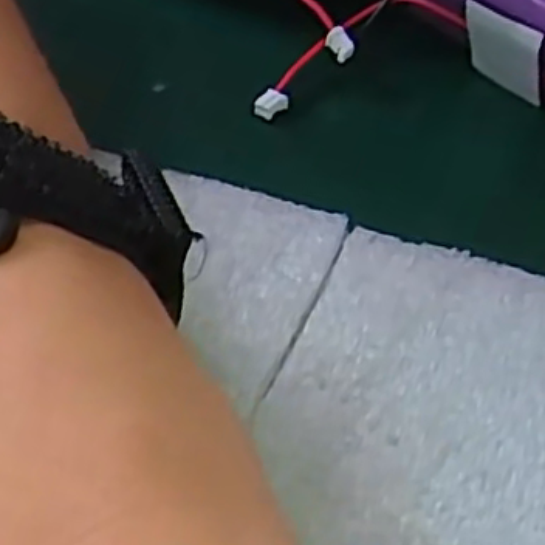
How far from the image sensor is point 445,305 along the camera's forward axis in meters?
0.18

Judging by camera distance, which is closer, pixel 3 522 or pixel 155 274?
pixel 3 522

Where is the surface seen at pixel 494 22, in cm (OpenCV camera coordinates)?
(5.1, -5.8, 20.8)

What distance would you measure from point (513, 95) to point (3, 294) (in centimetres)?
15.5

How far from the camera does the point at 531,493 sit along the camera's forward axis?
0.528 feet

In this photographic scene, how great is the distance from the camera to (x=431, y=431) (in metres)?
0.17

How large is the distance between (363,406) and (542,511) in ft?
0.12

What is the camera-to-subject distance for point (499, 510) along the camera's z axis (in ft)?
0.52

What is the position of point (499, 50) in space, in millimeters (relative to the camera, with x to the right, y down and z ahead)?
(54, -53, 217)

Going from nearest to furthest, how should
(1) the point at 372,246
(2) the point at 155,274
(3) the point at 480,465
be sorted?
(2) the point at 155,274 → (3) the point at 480,465 → (1) the point at 372,246

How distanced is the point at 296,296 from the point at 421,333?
0.03 m

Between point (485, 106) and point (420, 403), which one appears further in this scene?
point (485, 106)

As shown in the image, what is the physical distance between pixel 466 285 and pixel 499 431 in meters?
0.03

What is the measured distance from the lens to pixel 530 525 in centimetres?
15.8

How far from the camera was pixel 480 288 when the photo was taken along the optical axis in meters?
0.19

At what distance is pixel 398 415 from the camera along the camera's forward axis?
16.9 cm

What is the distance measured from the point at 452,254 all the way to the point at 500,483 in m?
0.05

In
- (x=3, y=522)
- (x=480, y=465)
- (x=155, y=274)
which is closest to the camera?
(x=3, y=522)

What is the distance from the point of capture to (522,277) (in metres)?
0.19

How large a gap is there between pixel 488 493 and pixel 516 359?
0.03 metres

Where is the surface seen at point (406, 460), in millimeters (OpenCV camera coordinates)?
(24, 34, 165)

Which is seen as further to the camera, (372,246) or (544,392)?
(372,246)

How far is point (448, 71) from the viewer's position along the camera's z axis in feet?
0.77
